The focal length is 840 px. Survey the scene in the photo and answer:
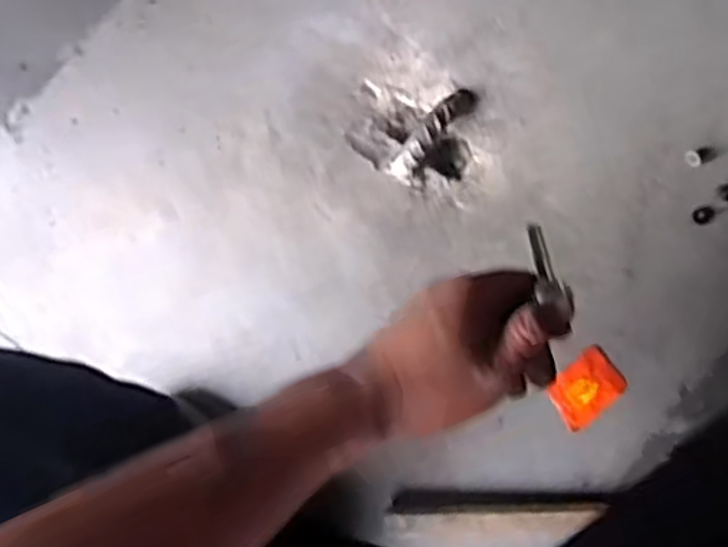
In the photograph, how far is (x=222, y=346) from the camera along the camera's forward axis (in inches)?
36.22

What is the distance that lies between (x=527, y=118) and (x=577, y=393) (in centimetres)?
29.8

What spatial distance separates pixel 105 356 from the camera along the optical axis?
3.032 feet

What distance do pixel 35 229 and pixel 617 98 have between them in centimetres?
62.6

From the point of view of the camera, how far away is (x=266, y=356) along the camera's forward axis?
35.82 inches

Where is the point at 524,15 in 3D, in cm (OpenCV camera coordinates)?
(17.7, -28.6, 89.2)

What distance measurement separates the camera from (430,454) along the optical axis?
2.861 ft

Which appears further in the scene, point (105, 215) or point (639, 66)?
point (105, 215)

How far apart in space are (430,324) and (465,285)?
3.3 centimetres

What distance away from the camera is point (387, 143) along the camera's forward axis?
938 millimetres

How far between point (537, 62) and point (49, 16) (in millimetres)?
542

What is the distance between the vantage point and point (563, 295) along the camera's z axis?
469mm

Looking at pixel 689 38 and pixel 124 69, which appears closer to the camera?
pixel 689 38

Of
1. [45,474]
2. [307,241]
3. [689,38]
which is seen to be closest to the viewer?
[45,474]

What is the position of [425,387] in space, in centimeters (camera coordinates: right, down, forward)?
(3.4, 5.9, 44.4)

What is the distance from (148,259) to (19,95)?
0.802ft

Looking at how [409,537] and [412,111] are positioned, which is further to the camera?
[412,111]

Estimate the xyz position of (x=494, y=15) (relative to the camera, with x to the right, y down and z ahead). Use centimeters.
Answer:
(14.5, -28.7, 90.2)

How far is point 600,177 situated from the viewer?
871 millimetres

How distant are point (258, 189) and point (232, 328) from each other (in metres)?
0.149

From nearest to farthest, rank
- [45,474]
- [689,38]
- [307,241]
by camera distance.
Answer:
1. [45,474]
2. [689,38]
3. [307,241]

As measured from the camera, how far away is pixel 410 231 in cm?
91.1

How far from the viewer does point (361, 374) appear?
45.0 cm
